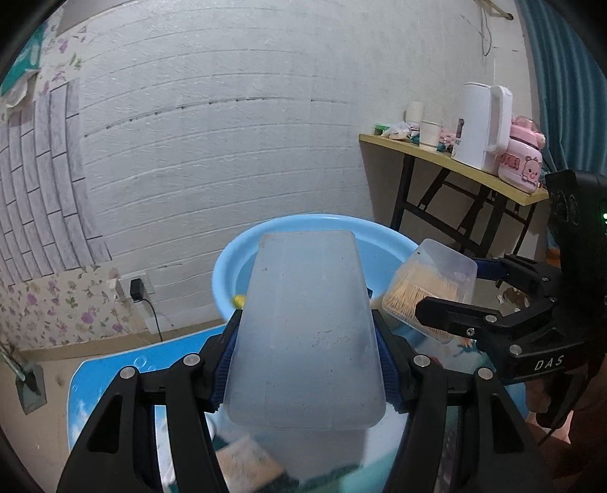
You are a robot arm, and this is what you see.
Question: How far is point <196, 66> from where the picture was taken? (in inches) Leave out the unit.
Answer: 15.7

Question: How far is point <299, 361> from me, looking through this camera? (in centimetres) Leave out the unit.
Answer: 8.9

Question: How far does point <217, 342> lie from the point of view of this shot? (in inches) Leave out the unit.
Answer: 3.5

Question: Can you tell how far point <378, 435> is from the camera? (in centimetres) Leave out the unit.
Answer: 16.5

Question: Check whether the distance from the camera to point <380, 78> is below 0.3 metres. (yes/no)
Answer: no

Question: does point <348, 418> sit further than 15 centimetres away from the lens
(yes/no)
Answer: no

